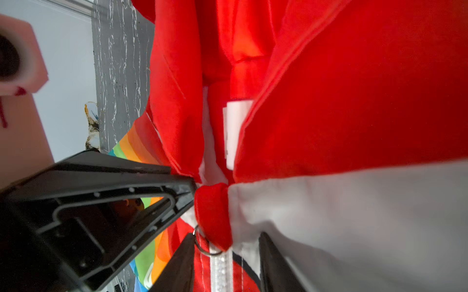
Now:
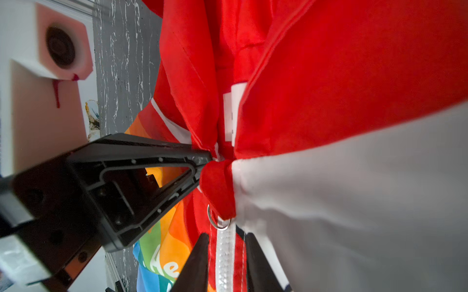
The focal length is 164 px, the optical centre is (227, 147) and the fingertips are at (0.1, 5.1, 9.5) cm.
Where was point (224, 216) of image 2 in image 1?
[218, 244]
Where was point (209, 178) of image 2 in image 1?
[202, 203]
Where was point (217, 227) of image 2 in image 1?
[210, 254]
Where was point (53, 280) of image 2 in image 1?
out of view
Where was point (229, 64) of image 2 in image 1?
[226, 76]
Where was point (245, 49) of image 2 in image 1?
[242, 62]
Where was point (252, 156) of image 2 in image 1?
[255, 178]
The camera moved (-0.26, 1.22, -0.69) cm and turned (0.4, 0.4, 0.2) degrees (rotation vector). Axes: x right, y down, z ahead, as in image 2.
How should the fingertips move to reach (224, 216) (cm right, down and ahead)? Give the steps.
In image 1: (218, 244)
Lens distortion: small
With the camera's turn undone = (218, 244) rotated by (-0.4, -0.4, -0.2) degrees = (217, 246)
Shift in y = 246 - 216 = 30 px
Pixels from centre = 246 - 147 = 99 px
Depth = (focal length × move down - pixels from centre × move ahead) / shift = (164 × 1.22 - 99 × (-0.69)) / 30 = (200.08 - (-68.31)) / 30 = 268.39 / 30 = 8.9 cm
Right of the camera ≈ -0.2 cm
Down from the camera ≈ 3.5 cm
From the fingertips = (right, down, depth) - fingertips = (-0.2, 3.5, 8.9) - (0.1, 5.1, 9.5) = (-0.3, -1.6, -0.6) cm
Is that point where the fingertips would close? maybe
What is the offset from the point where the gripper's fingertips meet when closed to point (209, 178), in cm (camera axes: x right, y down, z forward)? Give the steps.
In image 1: (202, 203)
Lens distortion: small
With the camera's turn undone = (202, 203) rotated by (-0.4, -0.4, -0.2) degrees = (201, 204)
Shift in y = 204 - 178 = 26 px
Pixels from centre = 204 - 147 = 57 px
Depth = (focal length × move down - pixels from centre × move ahead) / shift = (164 × 1.22 - 57 × (-0.69)) / 26 = (200.08 - (-39.33)) / 26 = 239.41 / 26 = 9.2 cm
Right of the camera = (x - centre x) × depth / focal length = (209 - 227) × 9.2 / 164 = -1.0 cm
Down from the camera = (y - centre y) × depth / focal length = (178 - 147) × 9.2 / 164 = 1.7 cm
From the fingertips = (right, down, depth) - fingertips = (-1.0, 1.7, 9.2) - (0.1, 5.1, 9.5) = (-1.1, -3.4, -0.3) cm
Is that point where the fingertips would close? no
